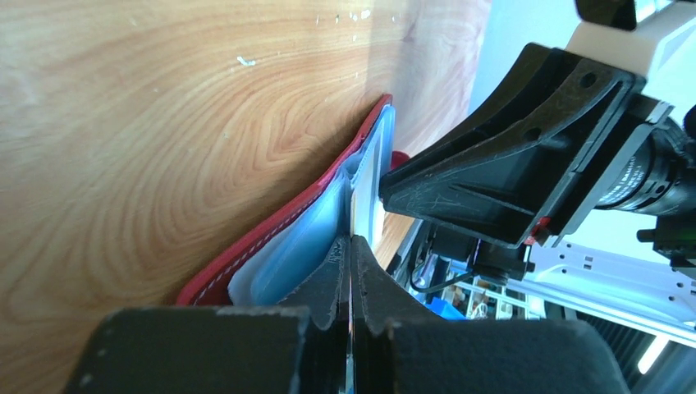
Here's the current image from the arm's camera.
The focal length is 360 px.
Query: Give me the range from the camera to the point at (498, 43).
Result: 66.5 cm
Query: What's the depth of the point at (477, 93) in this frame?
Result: 71.5 cm
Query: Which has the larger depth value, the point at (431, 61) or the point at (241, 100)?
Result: the point at (431, 61)
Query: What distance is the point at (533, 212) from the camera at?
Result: 18.6 cm
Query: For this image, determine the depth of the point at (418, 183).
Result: 18.3 cm
